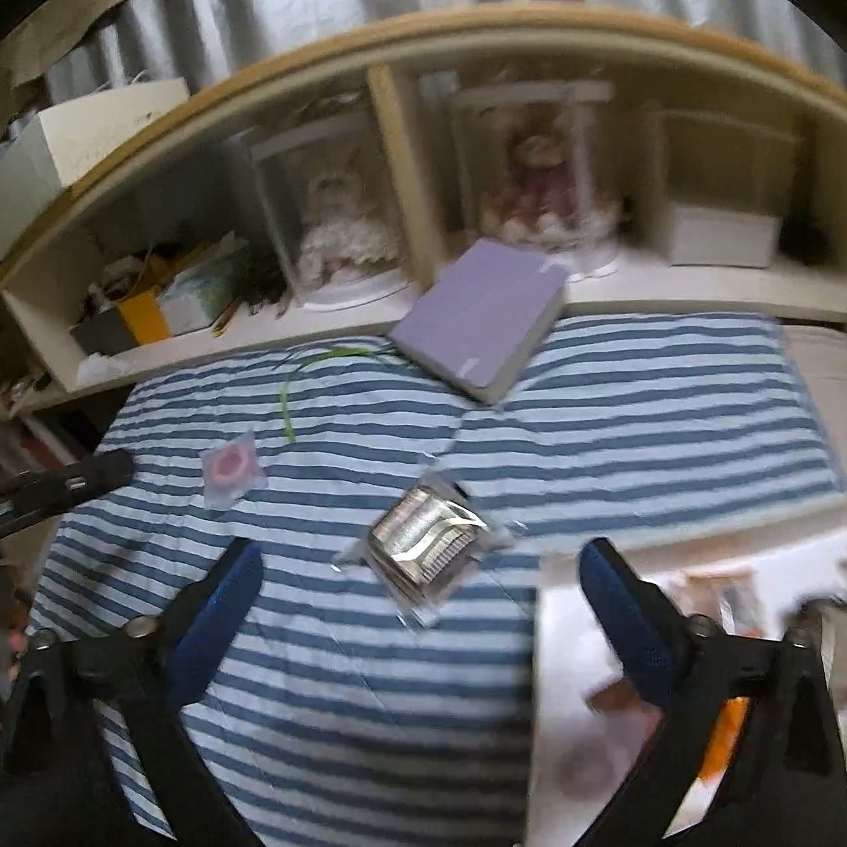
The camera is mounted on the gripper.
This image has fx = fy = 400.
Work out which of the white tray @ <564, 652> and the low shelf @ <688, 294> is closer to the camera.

white tray

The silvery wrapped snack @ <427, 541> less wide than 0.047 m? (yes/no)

No.

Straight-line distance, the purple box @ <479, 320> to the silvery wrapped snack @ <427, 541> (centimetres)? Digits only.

17.7

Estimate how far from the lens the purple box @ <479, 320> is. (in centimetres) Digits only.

30.5

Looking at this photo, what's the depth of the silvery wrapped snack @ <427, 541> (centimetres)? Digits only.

21.6

